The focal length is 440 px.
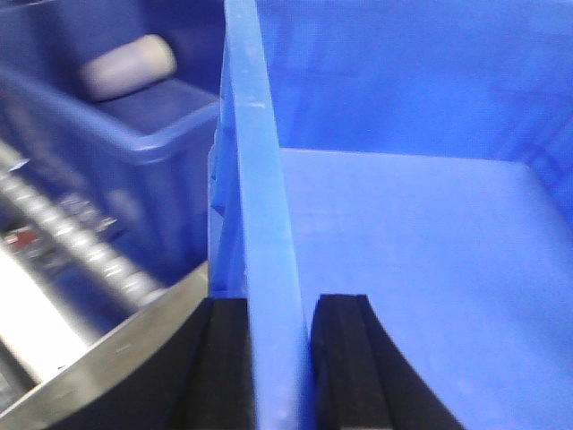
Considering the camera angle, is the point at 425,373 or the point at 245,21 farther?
the point at 425,373

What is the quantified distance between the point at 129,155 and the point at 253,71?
8.30 inches

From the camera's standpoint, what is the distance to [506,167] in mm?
400

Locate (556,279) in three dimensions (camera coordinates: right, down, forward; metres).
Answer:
(0.225, 0.068, 0.355)

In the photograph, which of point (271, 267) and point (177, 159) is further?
point (177, 159)

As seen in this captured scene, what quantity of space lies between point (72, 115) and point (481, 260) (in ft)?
1.112

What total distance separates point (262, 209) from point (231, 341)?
0.032m

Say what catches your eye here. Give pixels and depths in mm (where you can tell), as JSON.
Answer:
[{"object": "pale roll", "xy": [130, 65], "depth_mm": 701}, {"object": "blue bin", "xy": [412, 260], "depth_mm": 322}, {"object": "steel rail", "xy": [117, 350]}, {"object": "darker bin", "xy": [135, 134]}]

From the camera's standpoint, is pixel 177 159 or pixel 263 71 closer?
pixel 263 71

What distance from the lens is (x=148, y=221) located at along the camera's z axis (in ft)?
1.377

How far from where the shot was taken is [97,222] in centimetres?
49.7

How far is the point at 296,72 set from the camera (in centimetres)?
29.0

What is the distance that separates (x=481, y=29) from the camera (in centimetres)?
31.7

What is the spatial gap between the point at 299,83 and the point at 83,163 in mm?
245

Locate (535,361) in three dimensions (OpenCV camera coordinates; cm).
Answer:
(17.6, 11.2, 29.8)

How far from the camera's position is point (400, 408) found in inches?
2.79

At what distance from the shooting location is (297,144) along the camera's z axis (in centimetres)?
36.0

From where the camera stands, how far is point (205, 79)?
731mm
